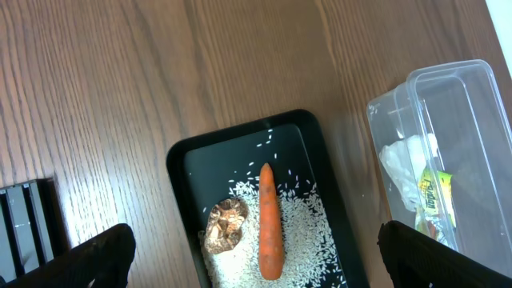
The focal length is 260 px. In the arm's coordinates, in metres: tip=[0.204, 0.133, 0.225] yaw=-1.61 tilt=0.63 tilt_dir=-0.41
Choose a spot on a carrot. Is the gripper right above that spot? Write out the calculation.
Carrot: pixel (270, 259)
Going straight down, the gripper lands at: (207, 194)
Error right in the picture ≈ 0.072 m
Error up in the picture ≈ -0.072 m
Picture right, in the arm's axes = (cos(yaw), sin(yaw)) = (cos(-1.61), sin(-1.61)) = (-0.039, -0.999)
Picture up, in the arm's axes = (-sin(yaw), cos(yaw)) = (0.999, -0.039)
Move = error right × picture right + error up × picture up = 0.072 × (-0.039, -0.999) + (-0.072) × (0.999, -0.039) = (-0.075, -0.069) m
Target = tip + move = (0.204, 0.133) + (-0.075, -0.069) = (0.129, 0.064) m
Length of the move = √((-0.075)² + (-0.069)²) = 0.102 m
Lined up (within 0.02 m)? 0.102 ≥ 0.02, so no
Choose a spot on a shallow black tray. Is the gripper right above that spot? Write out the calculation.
Shallow black tray: pixel (206, 156)
Going straight down, the gripper lands at: (207, 194)
Error right in the picture ≈ -0.003 m
Error up in the picture ≈ 0.047 m
Picture right, in the arm's axes = (cos(yaw), sin(yaw)) = (cos(-1.61), sin(-1.61)) = (-0.039, -0.999)
Picture up, in the arm's axes = (-sin(yaw), cos(yaw)) = (0.999, -0.039)
Move = error right × picture right + error up × picture up = -0.003 × (-0.039, -0.999) + 0.047 × (0.999, -0.039) = (0.047, 0.001) m
Target = tip + move = (0.204, 0.133) + (0.047, 0.001) = (0.251, 0.134) m
Length of the move = √(0.047² + 0.001²) = 0.047 m
Lined up (within 0.02 m)? 0.047 ≥ 0.02, so no
